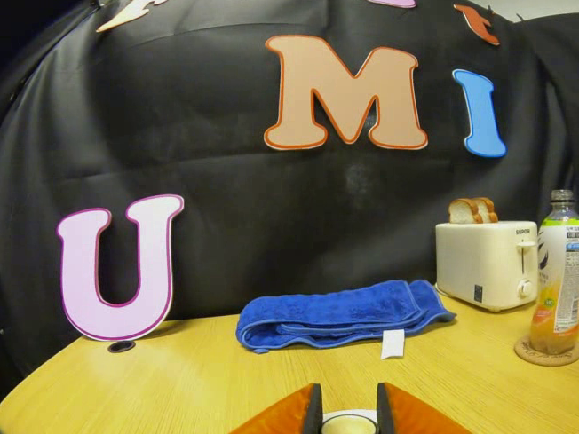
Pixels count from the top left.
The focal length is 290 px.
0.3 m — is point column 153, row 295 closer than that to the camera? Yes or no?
no
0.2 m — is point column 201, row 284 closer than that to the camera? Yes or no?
no
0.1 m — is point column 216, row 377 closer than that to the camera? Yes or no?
no
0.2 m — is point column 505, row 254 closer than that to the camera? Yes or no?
no
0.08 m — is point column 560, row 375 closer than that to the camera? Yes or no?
no
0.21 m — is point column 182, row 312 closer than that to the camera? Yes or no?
no
